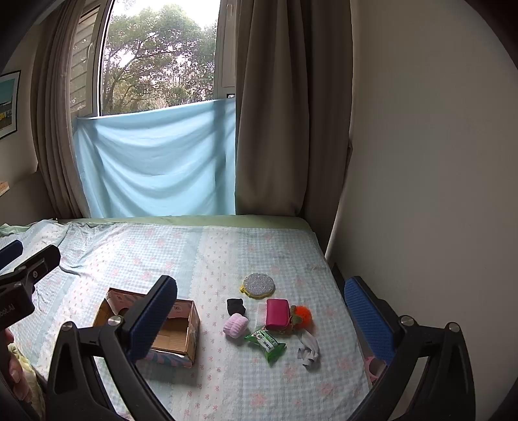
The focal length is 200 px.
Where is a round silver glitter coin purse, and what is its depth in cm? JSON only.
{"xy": [258, 284], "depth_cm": 67.8}
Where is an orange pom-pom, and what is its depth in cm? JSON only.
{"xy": [303, 313], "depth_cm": 53.8}
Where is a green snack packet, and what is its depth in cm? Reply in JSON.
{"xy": [266, 344], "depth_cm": 46.3}
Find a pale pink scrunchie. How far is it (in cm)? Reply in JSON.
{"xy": [235, 325], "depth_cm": 50.9}
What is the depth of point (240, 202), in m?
1.102
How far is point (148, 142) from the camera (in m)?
1.023
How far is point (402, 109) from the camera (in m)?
0.455
